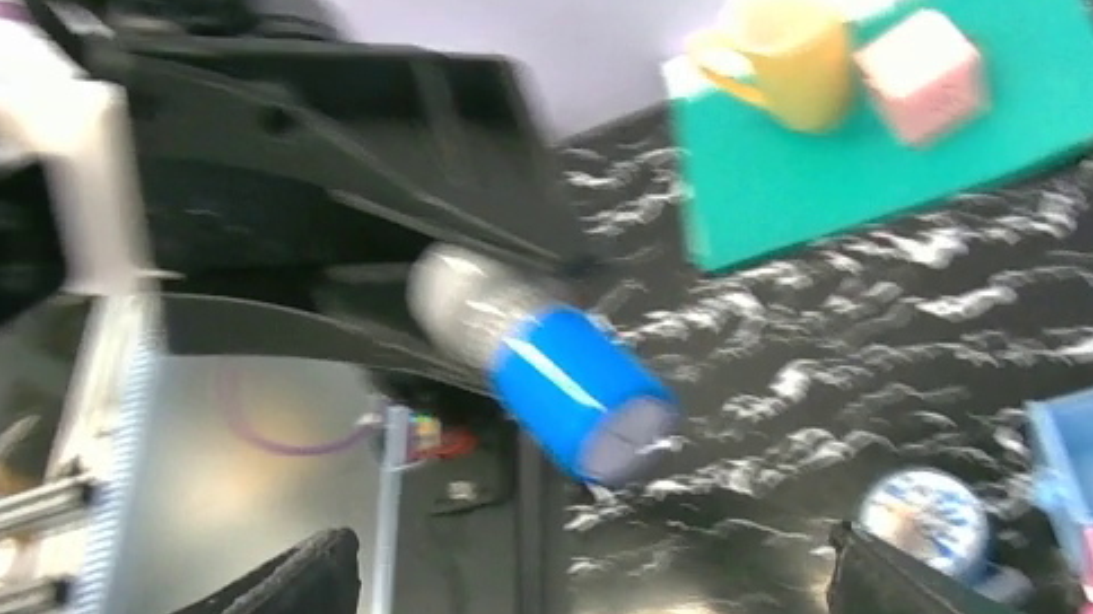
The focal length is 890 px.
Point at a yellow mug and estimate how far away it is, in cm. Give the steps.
Position in the image: (782, 39)
Endpoints: (727, 3), (852, 74)
Apparent size = sqrt((852 - 727)^2 + (74 - 3)^2) = 144 px
Actual size ≈ 10.9 cm
Depth = focal length * actual size / apparent size = 890 * 10.9 / 144 = 67.4 cm
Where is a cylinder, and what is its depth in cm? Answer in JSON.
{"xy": [547, 371], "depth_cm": 18.9}
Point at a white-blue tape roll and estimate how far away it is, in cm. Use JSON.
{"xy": [924, 522], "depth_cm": 48.1}
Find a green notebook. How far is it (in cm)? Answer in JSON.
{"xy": [1053, 73], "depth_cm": 63.0}
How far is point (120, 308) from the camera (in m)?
1.03
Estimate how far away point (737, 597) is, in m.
0.58
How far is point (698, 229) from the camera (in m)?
0.72
